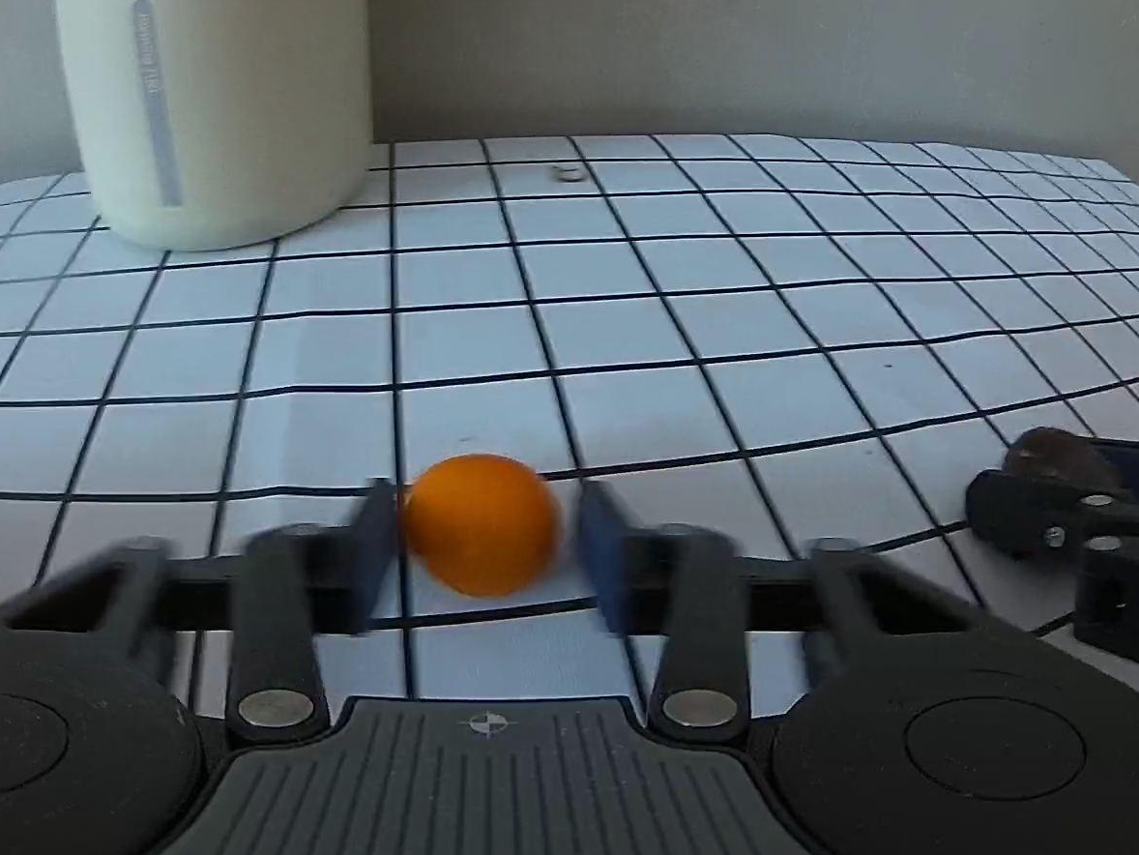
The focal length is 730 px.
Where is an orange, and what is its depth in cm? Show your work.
Location: (481, 519)
Edges: (481, 455), (481, 596)
Span in the image = 596 − 455 = 141 px
True span ≈ 2.8 cm
Depth = focal length × true span / span in the image = 730 × 2.8 / 141 = 14.5 cm
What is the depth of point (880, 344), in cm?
23.1
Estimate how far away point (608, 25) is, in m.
0.366
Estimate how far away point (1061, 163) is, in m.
0.405
